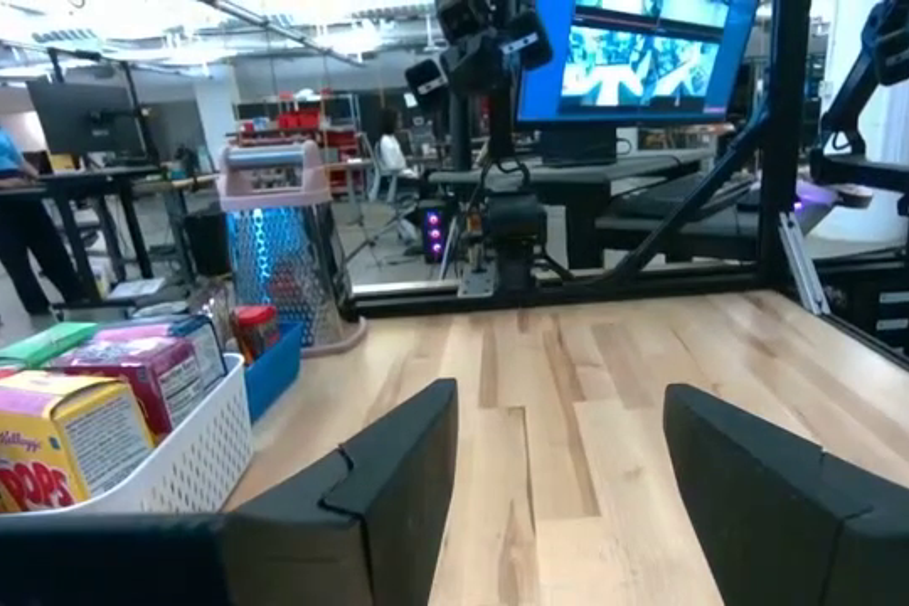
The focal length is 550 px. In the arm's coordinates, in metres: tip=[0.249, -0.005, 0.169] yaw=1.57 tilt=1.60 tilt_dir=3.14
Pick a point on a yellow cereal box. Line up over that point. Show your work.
Yellow cereal box: pixel (58, 423)
Where the gripper would land: below the image
Gap right in the image ≈ -0.242 m
Gap up in the image ≈ 0.136 m
Image right, in the arm's axes = (cos(yaw), sin(yaw)) = (cos(1.57), sin(1.57)) = (0.001, 1.000)
Image up, in the arm's axes = (-sin(yaw), cos(yaw)) = (-1.000, 0.001)
Move = gap right · image right + gap up · image up = -0.242 · (0.001, 1.000) + 0.136 · (-1.000, 0.001) = (-0.136, -0.242) m
Goal = tip + move = (0.249, -0.005) + (-0.136, -0.242) = (0.113, -0.247) m
Length of the move = √((-0.136)² + (-0.242)²) = 0.278 m
Lined up already (within 0.02 m)? 0.278 ≥ 0.02, so no
